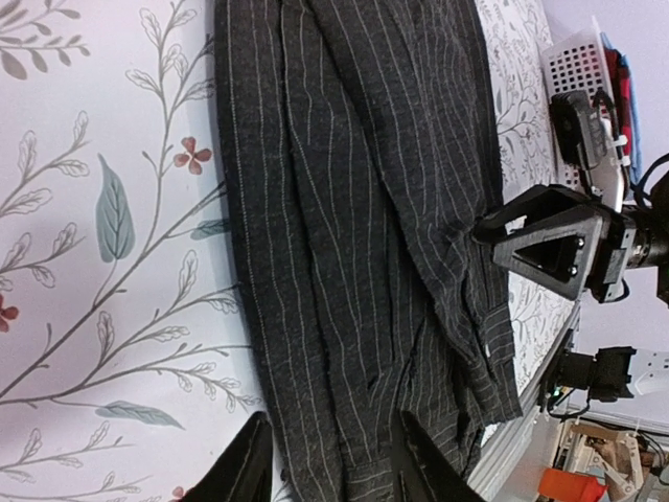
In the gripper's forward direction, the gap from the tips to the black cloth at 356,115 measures 11 centimeters.
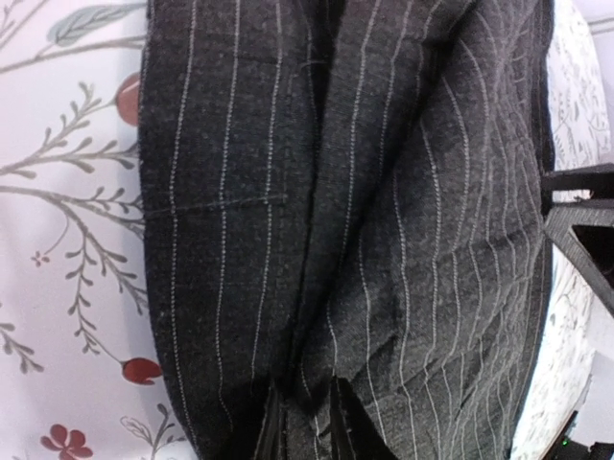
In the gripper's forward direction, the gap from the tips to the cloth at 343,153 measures 4 centimeters.
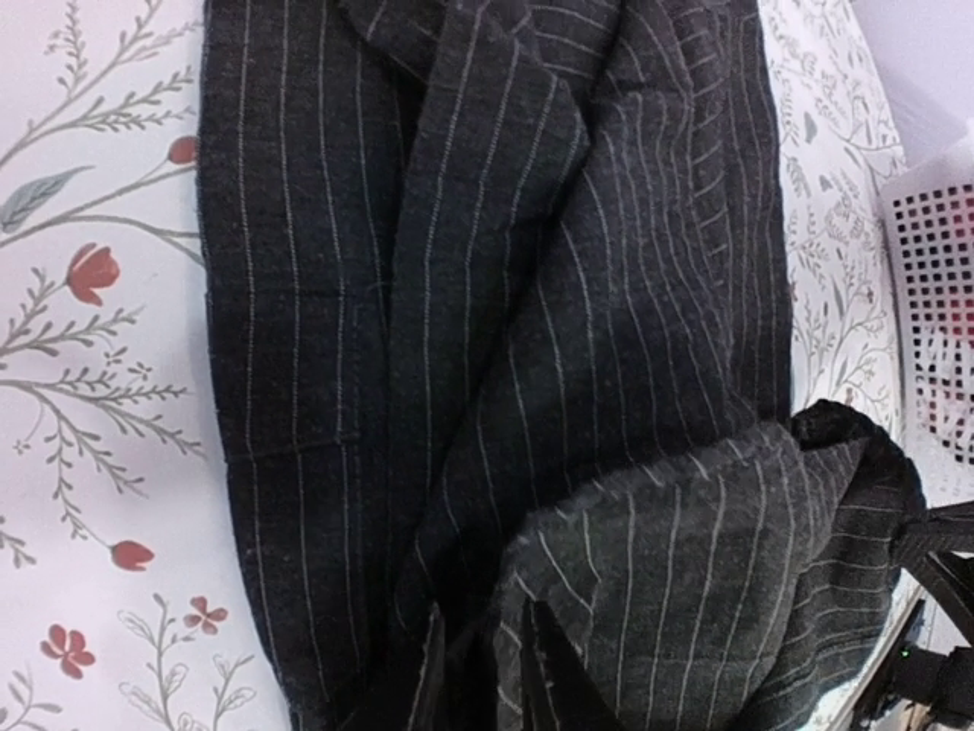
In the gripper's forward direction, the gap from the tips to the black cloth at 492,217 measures 8 centimeters.
